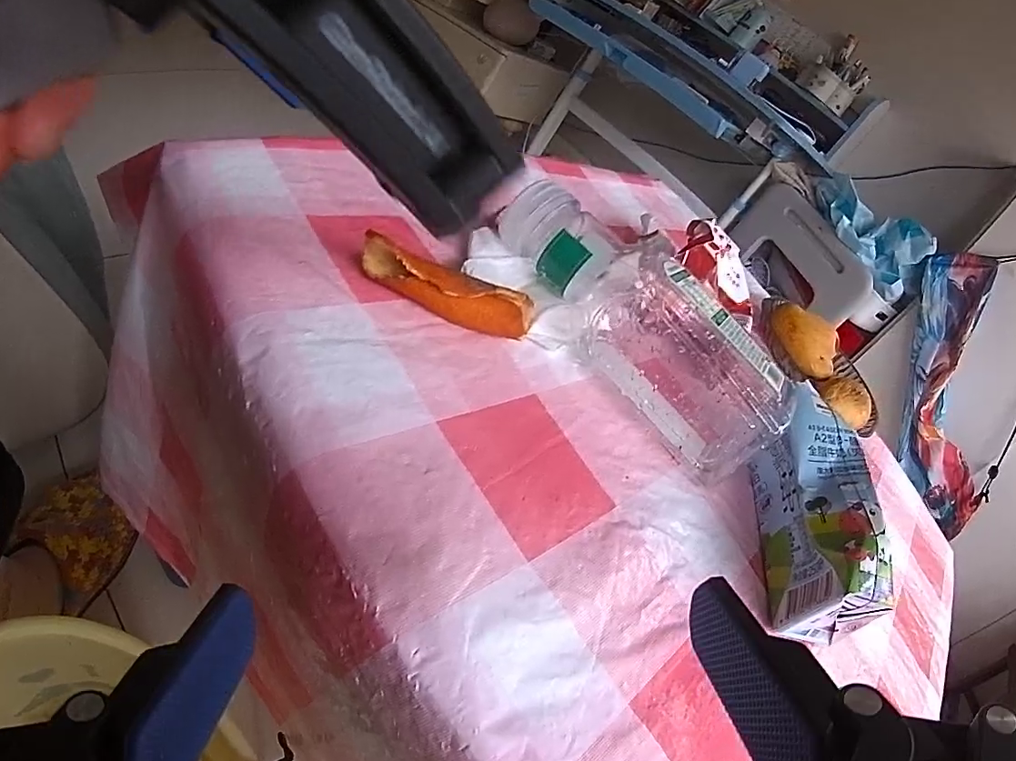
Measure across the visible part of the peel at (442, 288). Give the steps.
Real span ≈ 7.4 cm
Edge pixels: (361, 253), (530, 327)
Apparent span = √((530 − 361)² + (327 − 253)²) = 184 px
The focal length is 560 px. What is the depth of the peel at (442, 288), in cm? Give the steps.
Distance from the camera = focal length × real span / apparent span = 560 × 7.4 / 184 = 22.5 cm
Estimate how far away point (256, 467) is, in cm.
16.6
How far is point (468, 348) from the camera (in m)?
0.22
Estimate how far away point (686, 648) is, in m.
0.18
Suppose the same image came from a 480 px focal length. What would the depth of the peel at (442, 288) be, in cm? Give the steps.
Distance from the camera = focal length × real span / apparent span = 480 × 7.4 / 184 = 19.3 cm
